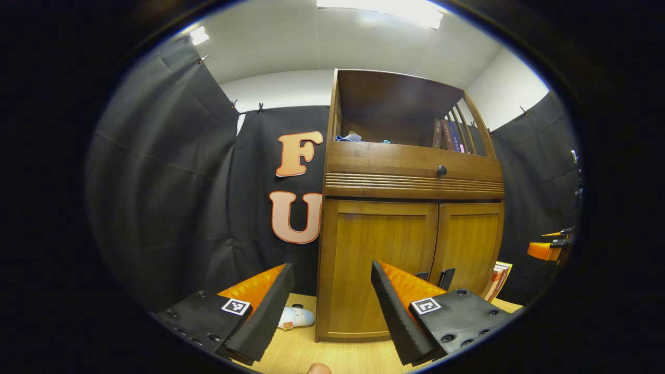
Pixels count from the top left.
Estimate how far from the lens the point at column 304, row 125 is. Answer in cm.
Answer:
From the viewpoint of this photo, the point at column 304, row 125 is 100.6 cm away.
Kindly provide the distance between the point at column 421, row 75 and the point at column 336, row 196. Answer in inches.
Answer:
As the crow flies, the point at column 421, row 75 to the point at column 336, row 196 is 101.4 in.
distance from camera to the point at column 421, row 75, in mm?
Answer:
The camera sees the point at column 421, row 75 at a depth of 1572 mm.
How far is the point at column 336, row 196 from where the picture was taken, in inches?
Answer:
The depth of the point at column 336, row 196 is 14.4 in.
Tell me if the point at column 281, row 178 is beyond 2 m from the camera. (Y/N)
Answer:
N
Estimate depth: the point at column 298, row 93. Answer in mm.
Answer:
The z-distance from the camera to the point at column 298, row 93 is 1376 mm.
